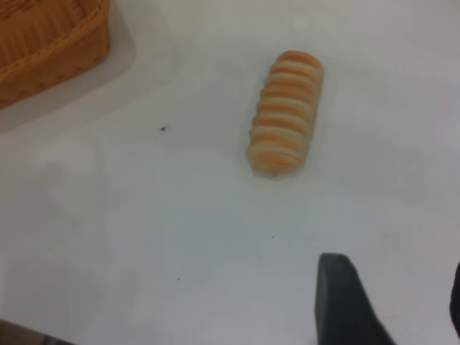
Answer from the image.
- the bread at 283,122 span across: 6.1 cm
